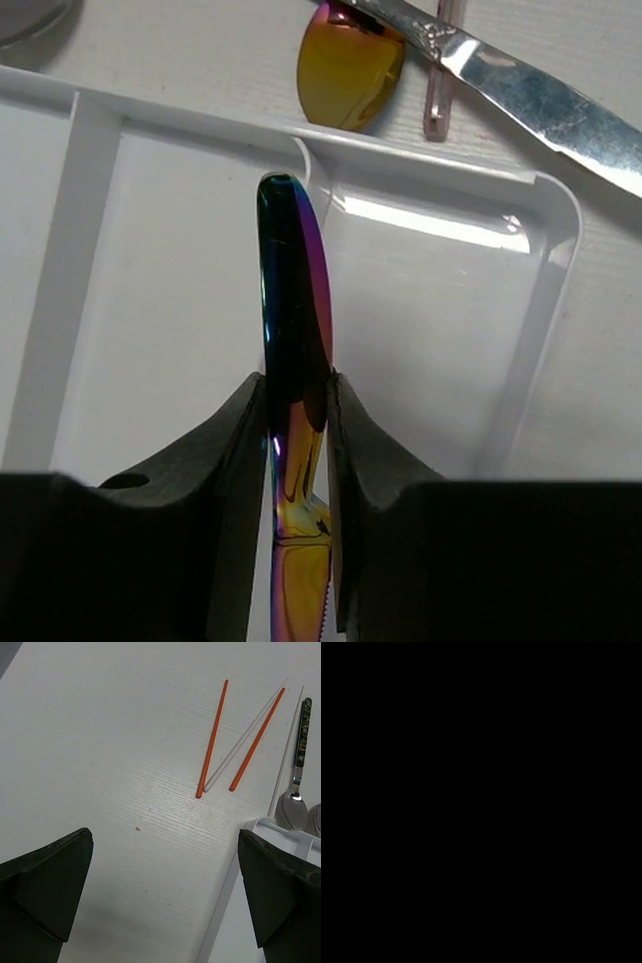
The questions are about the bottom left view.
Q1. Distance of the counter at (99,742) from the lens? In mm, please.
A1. The camera is separated from the counter at (99,742) by 362 millimeters.

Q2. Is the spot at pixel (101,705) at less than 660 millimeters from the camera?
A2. yes

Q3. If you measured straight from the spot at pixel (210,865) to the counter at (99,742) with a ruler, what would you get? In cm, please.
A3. The actual distance between the spot at pixel (210,865) and the counter at (99,742) is close to 22.4 centimeters.

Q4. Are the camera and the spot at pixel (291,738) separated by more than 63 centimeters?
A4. no

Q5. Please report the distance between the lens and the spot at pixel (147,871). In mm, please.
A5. Seen from the camera, the spot at pixel (147,871) lies at a depth of 336 millimeters.

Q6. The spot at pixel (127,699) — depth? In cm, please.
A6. Looking through the camera, the spot at pixel (127,699) is about 37.7 centimeters away.

